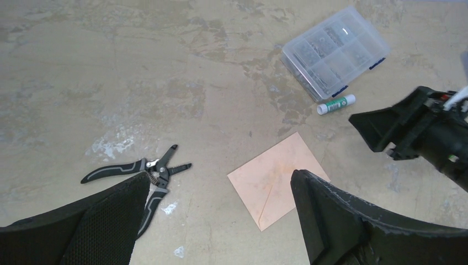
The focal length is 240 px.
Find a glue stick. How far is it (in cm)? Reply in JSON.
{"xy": [336, 104], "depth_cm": 47.2}
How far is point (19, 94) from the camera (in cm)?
40.9
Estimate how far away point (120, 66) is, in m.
0.448
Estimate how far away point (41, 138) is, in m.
0.395
